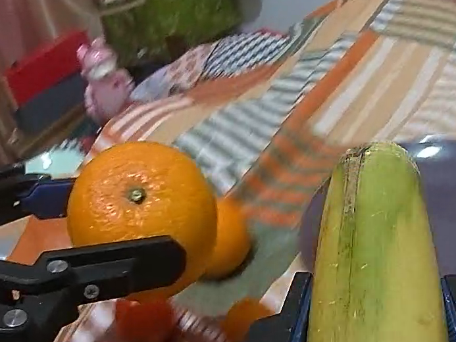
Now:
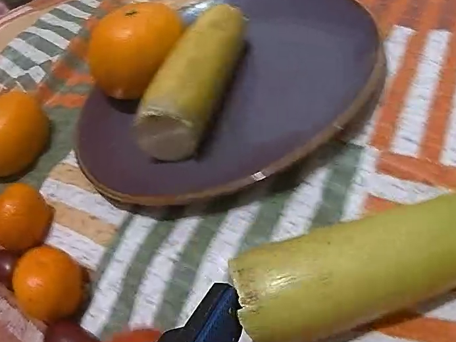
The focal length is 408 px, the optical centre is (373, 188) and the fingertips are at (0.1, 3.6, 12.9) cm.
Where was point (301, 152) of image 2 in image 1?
out of view
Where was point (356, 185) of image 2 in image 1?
out of view
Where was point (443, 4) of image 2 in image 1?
out of view
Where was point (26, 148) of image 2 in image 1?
[233, 257]
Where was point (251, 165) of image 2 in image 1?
out of view
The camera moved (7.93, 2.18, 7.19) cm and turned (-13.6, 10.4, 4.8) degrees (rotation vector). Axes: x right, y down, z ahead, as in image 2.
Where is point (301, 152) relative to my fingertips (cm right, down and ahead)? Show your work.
In image 1: out of view, so can't triangulate
Depth ≈ 17.0 cm
Right of the camera = (x − centre x) × depth ÷ focal length = (301 − 373) × 17.0 ÷ 408 = -3.0 cm
Down from the camera = (y − centre y) × depth ÷ focal length = (152 − 188) × 17.0 ÷ 408 = -1.5 cm
From the fingertips = (right, down, depth) − fingertips = (-3.0, -1.5, 17.0) − (0.1, 3.6, 12.9) = (-3.1, -5.1, 4.1) cm
Would the fingertips close on that exact spot? no
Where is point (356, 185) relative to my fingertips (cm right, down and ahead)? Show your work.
In image 1: out of view, so can't triangulate
Depth ≈ 17.9 cm
Right of the camera = (x − centre x) × depth ÷ focal length = (356 − 373) × 17.9 ÷ 408 = -0.7 cm
Down from the camera = (y − centre y) × depth ÷ focal length = (185 − 188) × 17.9 ÷ 408 = -0.1 cm
From the fingertips = (right, down, depth) − fingertips = (-0.7, -0.1, 17.9) − (0.1, 3.6, 12.9) = (-0.8, -3.7, 5.0) cm
Would the fingertips close on that exact spot? no
